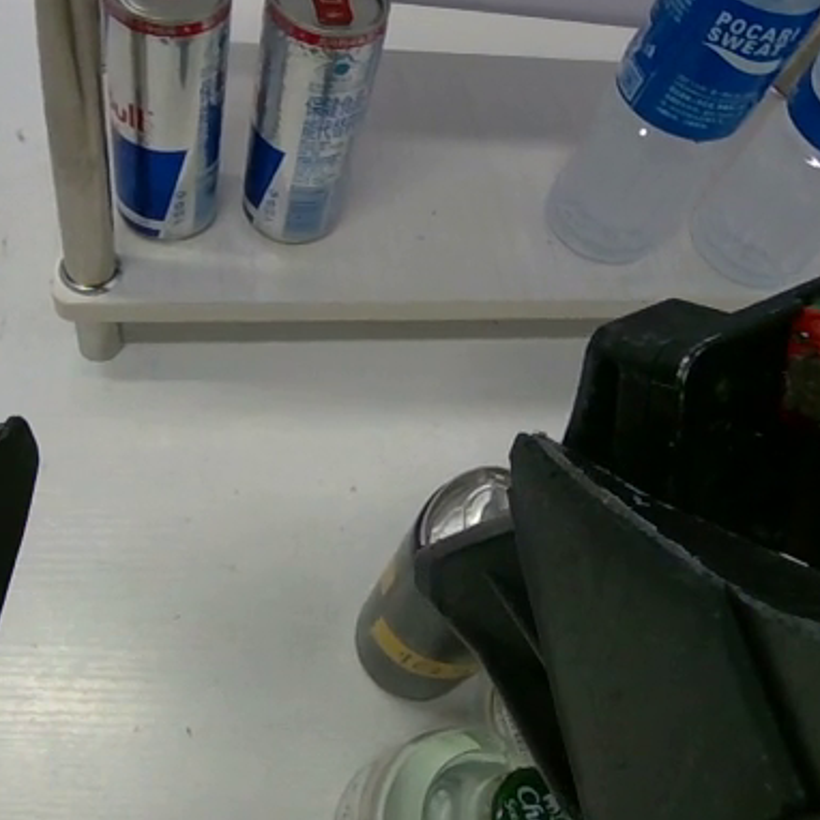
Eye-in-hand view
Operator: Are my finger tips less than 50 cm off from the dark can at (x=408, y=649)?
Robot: yes
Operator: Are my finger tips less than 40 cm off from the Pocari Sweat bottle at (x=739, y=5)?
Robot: yes
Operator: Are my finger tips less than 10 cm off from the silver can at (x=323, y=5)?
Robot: no
